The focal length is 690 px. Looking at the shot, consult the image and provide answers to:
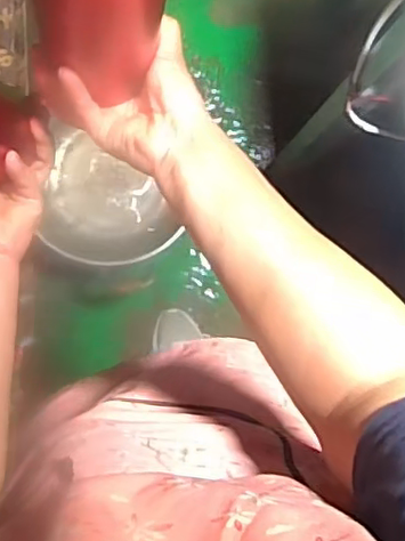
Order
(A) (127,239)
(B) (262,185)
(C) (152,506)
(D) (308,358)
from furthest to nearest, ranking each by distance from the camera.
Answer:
(A) (127,239) > (B) (262,185) > (D) (308,358) > (C) (152,506)

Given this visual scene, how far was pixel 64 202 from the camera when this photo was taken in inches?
51.41

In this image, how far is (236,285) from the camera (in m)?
0.444

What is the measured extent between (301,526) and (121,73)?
32.7cm

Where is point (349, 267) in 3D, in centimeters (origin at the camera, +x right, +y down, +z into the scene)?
(9.0, -0.2, 43.6)

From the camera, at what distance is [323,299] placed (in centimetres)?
42.2

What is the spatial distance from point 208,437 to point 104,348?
2.607 feet

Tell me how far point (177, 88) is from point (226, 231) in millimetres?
112

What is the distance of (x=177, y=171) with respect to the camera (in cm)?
46.9

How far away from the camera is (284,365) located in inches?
17.10

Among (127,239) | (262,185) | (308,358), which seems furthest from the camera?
(127,239)

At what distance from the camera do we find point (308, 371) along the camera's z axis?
423 mm

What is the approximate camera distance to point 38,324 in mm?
1283

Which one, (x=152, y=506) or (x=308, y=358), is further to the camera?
(x=308, y=358)

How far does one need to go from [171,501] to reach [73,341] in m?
0.970

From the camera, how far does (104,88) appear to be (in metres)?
0.496

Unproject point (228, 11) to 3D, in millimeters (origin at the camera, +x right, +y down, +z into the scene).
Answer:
(51, -513, 1371)

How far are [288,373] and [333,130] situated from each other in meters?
0.650

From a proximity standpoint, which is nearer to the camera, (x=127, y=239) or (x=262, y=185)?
(x=262, y=185)

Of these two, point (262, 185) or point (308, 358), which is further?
point (262, 185)

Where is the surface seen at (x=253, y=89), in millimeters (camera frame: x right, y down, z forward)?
(101, -362, 1387)

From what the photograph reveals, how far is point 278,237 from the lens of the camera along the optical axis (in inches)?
17.53

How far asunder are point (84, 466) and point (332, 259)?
0.216 m
